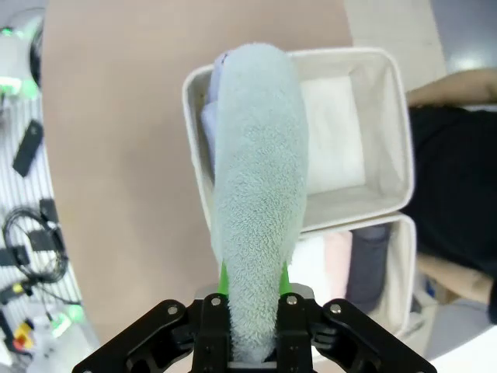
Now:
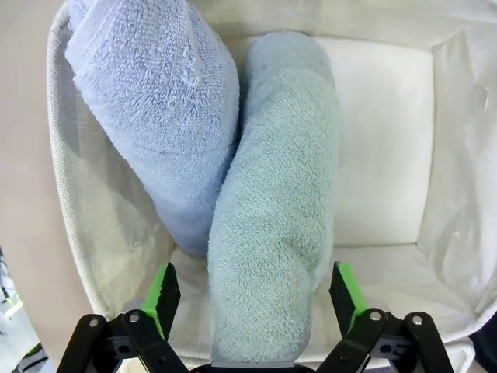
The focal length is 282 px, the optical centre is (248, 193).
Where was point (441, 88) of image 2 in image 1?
[357, 94]
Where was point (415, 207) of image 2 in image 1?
[358, 163]
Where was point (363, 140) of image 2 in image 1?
[320, 131]
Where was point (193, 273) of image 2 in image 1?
hidden
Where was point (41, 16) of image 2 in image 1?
[102, 75]
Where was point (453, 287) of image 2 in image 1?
[388, 194]
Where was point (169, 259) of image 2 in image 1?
hidden
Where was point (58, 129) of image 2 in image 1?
[191, 133]
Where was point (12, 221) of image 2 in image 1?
[83, 230]
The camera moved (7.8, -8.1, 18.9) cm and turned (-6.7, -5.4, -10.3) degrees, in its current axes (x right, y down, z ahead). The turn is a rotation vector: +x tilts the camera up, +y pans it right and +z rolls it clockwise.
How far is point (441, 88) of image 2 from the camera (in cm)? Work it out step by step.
Same point in image 1: (357, 94)
Lens distortion: too large to triangulate
Estimated depth ≈ 20.1 cm
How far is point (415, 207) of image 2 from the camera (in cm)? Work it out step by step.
Same point in image 1: (358, 163)
Lens distortion: too large to triangulate
Estimated depth ≈ 25.2 cm
